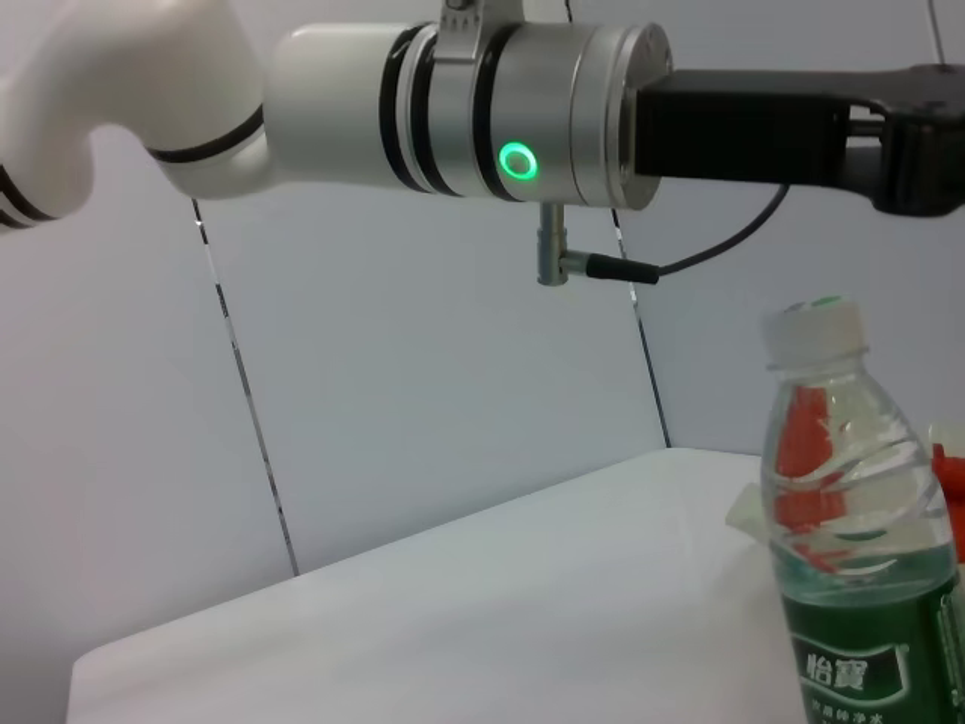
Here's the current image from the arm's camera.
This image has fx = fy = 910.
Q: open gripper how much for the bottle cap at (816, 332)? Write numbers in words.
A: Two centimetres.
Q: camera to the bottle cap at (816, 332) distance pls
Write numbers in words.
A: Thirty centimetres.
